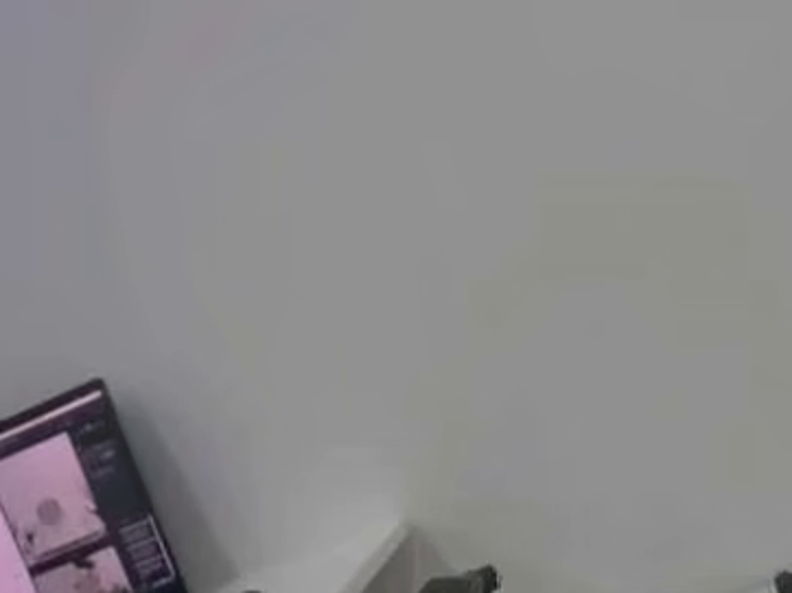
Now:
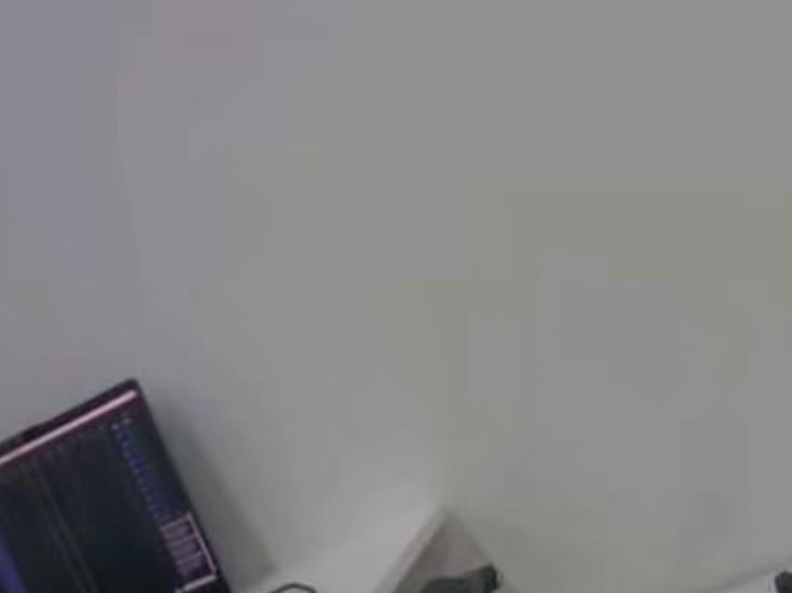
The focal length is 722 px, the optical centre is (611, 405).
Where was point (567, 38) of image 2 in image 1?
[551, 64]
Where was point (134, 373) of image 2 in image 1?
[101, 372]
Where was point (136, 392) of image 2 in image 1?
[102, 392]
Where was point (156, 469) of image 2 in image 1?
[118, 470]
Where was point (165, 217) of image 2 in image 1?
[141, 218]
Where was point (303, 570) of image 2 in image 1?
[261, 578]
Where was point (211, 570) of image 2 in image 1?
[170, 573]
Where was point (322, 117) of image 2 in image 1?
[305, 127]
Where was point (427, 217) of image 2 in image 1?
[405, 232]
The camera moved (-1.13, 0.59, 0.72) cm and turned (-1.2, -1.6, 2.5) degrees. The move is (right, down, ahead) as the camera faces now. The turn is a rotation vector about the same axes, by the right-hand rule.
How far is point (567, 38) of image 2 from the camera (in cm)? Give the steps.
In image 1: (551, 64)
Lens distortion: small
Without the rotation = (551, 64) rotated by (1.2, 1.6, -2.5) degrees = (555, 49)
Disparity in x = 555 − 567 = -12 px
Pixels from centre = 555 − 611 = -56 px
Depth = (focal length × move right − pixels from centre × move ahead) ÷ disparity = (722 × (-1.13) − (-56) × 0.72) ÷ (-12) = (-815.86 − (-40.32)) ÷ (-12) = -775.54 ÷ (-12) = 64.6 cm
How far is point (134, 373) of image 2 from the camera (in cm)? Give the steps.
In image 1: (101, 372)
Lens distortion: small
Without the rotation = (101, 372) rotated by (1.2, 1.6, -2.5) degrees = (129, 379)
Disparity in y = 379 − 373 = 6 px, too small to triangulate
Depth by eye ≈ 76.5 cm
